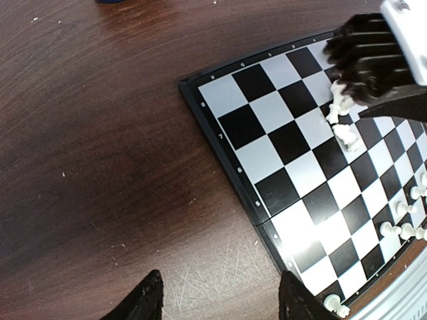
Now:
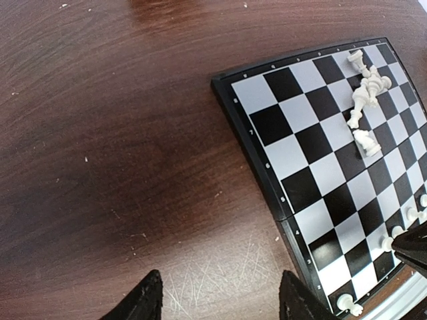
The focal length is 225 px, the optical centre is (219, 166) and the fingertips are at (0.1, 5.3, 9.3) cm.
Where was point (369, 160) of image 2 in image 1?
[351, 156]
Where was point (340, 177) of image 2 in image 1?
[320, 176]
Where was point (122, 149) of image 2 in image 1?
[96, 162]
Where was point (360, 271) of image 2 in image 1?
[347, 271]
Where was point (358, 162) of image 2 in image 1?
[339, 158]
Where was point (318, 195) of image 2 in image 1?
[296, 197]
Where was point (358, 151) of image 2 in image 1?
[339, 146]
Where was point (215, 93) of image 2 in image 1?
[183, 97]
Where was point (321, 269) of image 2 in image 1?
[303, 271]
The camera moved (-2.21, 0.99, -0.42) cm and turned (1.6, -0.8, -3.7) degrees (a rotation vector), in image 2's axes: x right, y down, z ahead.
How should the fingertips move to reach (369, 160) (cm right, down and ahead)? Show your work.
In image 1: (351, 156)
Lens distortion: too large to triangulate
Depth by eye ≈ 19.9 cm
Right of the camera ≈ 15.6 cm
Down from the camera ≈ -0.6 cm
From the fingertips = (right, down, depth) − fingertips = (15.6, -0.6, 19.9) − (0.1, 5.3, 9.3) = (15.5, -5.9, 10.6) cm
Is that point where the fingertips would close? no
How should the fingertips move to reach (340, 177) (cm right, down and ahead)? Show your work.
In image 1: (320, 176)
Lens distortion: too large to triangulate
Depth by eye ≈ 19.4 cm
Right of the camera ≈ 11.6 cm
Down from the camera ≈ 1.1 cm
From the fingertips = (right, down, depth) − fingertips = (11.6, 1.1, 19.4) − (0.1, 5.3, 9.3) = (11.5, -4.2, 10.1) cm
Is that point where the fingertips would close? no
